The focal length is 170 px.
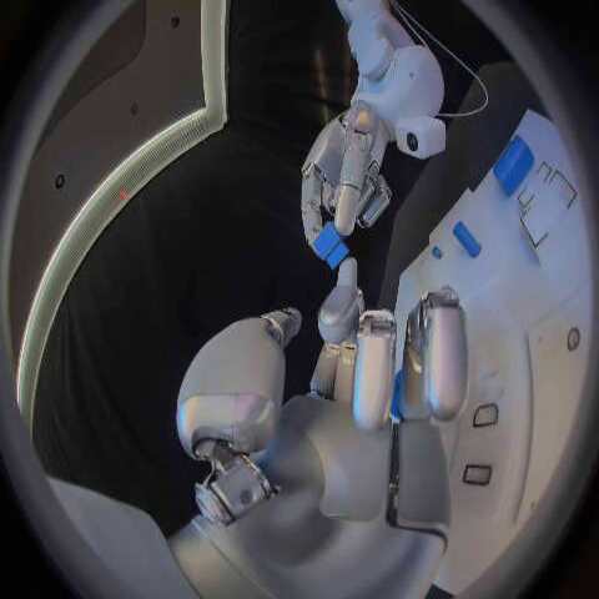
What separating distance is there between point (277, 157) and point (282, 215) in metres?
0.49

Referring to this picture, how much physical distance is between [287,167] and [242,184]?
324 mm

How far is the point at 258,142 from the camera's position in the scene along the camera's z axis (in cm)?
113.0

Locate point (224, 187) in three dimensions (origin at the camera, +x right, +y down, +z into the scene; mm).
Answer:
(-489, -564, 914)

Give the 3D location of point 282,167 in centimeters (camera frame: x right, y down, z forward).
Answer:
(-12.9, -72.5, 102.5)

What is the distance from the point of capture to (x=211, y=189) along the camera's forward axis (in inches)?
35.46

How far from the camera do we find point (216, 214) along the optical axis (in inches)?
32.92

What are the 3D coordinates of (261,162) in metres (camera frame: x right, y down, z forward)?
(-0.282, -0.772, 1.026)

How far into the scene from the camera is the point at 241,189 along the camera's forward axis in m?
0.92

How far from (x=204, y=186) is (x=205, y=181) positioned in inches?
1.85

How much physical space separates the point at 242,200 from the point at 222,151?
22.53 inches

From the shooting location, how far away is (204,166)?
3.216 ft

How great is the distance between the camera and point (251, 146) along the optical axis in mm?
1098

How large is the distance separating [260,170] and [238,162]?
0.19m

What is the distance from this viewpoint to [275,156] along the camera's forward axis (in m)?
1.07

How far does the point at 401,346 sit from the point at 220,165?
53.10 inches

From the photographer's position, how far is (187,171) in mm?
956

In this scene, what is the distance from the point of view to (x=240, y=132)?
3.858 feet
